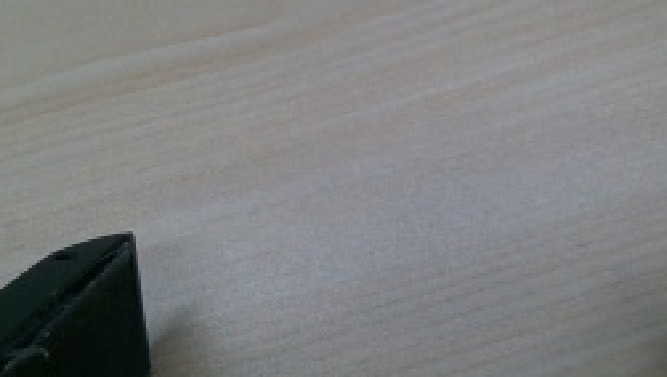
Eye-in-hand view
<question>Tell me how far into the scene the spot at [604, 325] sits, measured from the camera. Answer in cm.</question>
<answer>10.0 centimeters</answer>
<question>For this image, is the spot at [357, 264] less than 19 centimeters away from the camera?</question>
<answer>yep</answer>
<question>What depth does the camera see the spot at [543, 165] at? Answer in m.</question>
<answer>0.116 meters</answer>
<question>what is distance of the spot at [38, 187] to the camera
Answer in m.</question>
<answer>0.123 meters</answer>
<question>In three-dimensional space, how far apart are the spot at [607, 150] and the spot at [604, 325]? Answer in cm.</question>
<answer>3.8 centimeters</answer>
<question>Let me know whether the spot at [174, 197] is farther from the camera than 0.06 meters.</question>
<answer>yep</answer>
